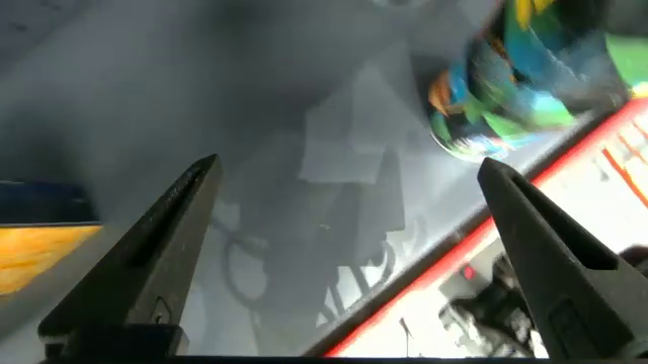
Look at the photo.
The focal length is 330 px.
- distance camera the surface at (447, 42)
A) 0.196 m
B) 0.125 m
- A)
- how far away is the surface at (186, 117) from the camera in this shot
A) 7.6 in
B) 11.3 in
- A)
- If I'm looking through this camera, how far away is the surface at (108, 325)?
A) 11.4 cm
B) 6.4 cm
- B)
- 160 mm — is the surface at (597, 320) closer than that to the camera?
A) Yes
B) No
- A)
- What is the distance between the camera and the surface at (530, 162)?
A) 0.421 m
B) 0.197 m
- B)
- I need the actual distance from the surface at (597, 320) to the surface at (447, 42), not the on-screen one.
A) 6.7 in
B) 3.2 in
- A)
